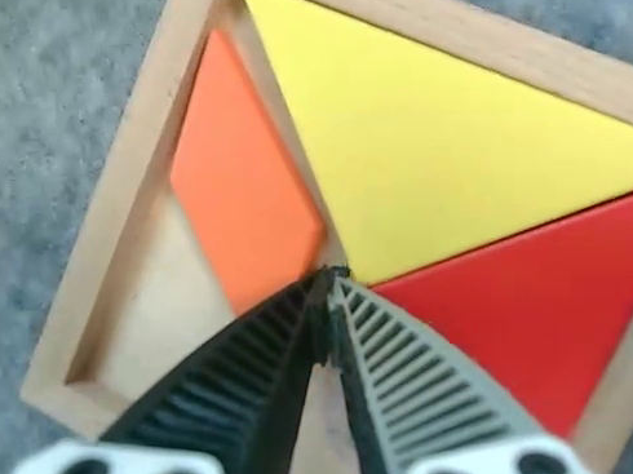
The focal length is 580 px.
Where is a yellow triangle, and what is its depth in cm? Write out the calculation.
Position in the image: (439, 156)
Endpoints: (393, 276), (475, 64)
Apparent size = sqrt((475 - 393)^2 + (276 - 64)^2) = 227 px
True size: about 4.5 cm
Depth = focal length * true size / apparent size = 580 * 4.5 / 227 = 11.5 cm
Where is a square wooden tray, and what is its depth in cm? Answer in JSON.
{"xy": [141, 301], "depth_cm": 13.9}
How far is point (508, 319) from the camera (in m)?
0.11
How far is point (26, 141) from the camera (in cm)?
14.5
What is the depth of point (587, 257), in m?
0.11
